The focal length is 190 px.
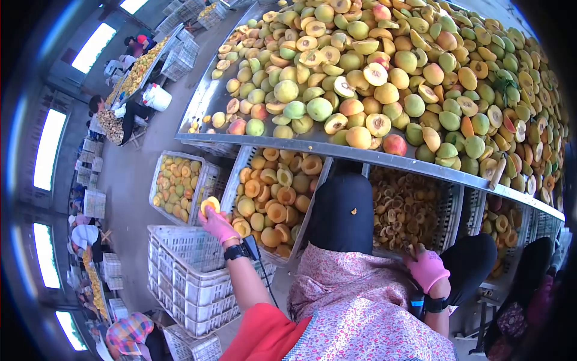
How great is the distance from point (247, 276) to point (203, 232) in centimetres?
48.3

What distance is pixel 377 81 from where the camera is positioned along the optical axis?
36.6 cm

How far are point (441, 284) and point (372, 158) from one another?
1.062ft

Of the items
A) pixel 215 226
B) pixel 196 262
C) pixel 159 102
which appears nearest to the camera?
pixel 215 226

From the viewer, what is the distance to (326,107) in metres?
0.414

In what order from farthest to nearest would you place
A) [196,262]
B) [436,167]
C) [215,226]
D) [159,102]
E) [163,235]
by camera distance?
[159,102]
[196,262]
[163,235]
[215,226]
[436,167]

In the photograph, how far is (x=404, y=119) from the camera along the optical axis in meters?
0.377

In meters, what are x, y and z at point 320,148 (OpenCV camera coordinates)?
(0.056, -0.084, 0.411)

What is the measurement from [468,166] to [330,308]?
44.8cm

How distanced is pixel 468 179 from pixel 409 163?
0.547 feet

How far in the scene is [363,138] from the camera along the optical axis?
39.0 centimetres

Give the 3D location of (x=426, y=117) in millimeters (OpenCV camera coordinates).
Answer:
(329, -171, 354)

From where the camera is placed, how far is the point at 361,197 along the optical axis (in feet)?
1.259

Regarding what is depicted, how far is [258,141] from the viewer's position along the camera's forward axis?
0.470 metres

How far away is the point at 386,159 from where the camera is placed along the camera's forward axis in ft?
1.173

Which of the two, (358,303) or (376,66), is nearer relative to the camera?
(358,303)

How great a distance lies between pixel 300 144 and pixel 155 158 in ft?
5.901

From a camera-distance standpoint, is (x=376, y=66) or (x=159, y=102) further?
(x=159, y=102)

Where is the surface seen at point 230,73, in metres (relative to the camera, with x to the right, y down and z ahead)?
(-0.286, -0.501, 0.678)

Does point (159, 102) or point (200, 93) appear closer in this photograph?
point (200, 93)

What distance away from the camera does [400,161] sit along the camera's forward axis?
345mm

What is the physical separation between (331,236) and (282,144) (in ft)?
0.807

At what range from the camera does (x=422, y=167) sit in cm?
32.6
